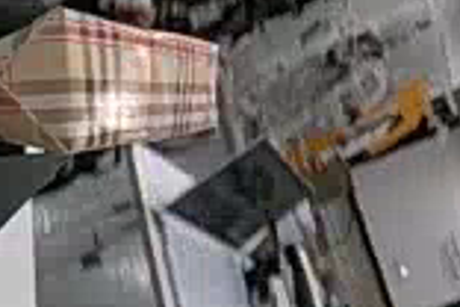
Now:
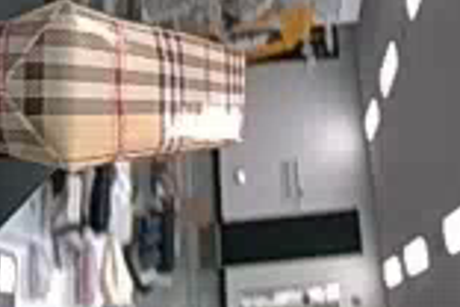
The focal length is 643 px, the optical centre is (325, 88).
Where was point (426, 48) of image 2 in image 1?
out of view
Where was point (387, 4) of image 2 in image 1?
out of view
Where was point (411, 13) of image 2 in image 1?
out of view
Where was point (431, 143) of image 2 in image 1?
out of view
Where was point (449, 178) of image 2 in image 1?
out of view
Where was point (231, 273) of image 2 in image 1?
out of view
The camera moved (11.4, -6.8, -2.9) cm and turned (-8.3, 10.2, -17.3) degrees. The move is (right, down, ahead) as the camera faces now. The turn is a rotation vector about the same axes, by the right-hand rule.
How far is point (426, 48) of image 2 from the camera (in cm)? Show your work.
Same point in image 1: out of view, so can't triangulate
Depth ≈ 622.8 cm
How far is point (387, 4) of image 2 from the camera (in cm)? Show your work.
Same point in image 1: out of view, so can't triangulate
Depth ≈ 772.1 cm
